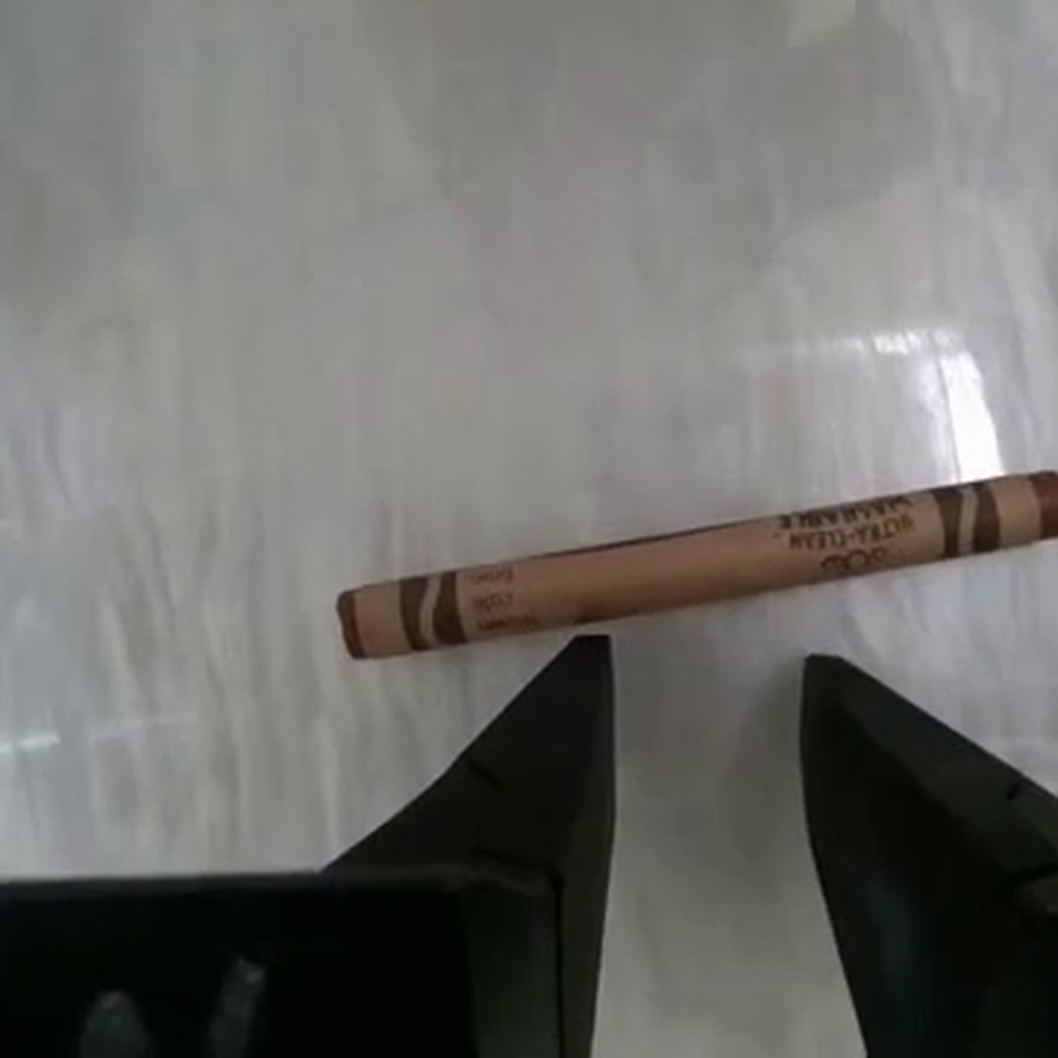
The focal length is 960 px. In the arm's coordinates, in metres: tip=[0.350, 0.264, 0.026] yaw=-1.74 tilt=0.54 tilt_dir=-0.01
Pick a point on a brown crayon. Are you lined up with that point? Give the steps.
Brown crayon: at (739, 559)
Spot straight below the gripper: (726, 698)
Gap right in the image ≈ 0.001 m
Gap up in the image ≈ 0.015 m
Image right, in the arm's axes = (cos(yaw), sin(yaw)) = (cos(-1.74), sin(-1.74)) = (-0.168, -0.986)
Image up, in the arm's axes = (-sin(yaw), cos(yaw)) = (0.986, -0.168)
Move = gap right × image right + gap up × image up = 0.001 × (-0.168, -0.986) + 0.015 × (0.986, -0.168) = (0.015, -0.004) m
New position = tip + move = (0.350, 0.264) + (0.015, -0.004) = (0.365, 0.260) m
Distance to move = √(0.015² + (-0.004)²) = 0.016 m
Lined up (within 0.02 m)? 0.016 < 0.02, so yes
